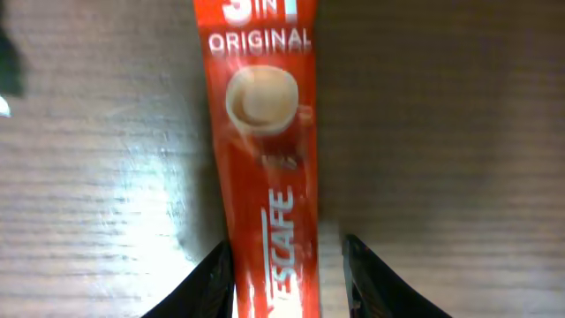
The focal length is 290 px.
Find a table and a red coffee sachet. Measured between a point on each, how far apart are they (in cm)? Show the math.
Table: at (459, 132), depth ≈ 9.2 cm
Red coffee sachet: at (264, 132), depth ≈ 7.3 cm
Difference in the image plane ≈ 6.2 cm
Depth difference = 9.2 - 7.3 = 1.9 cm
Distance = sqrt(difference in the image plane^2 + depth difference^2) = sqrt(6.2^2 + 1.9^2) = 6.5 cm
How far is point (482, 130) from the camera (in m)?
0.092
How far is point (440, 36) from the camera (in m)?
0.083
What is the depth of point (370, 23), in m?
0.080
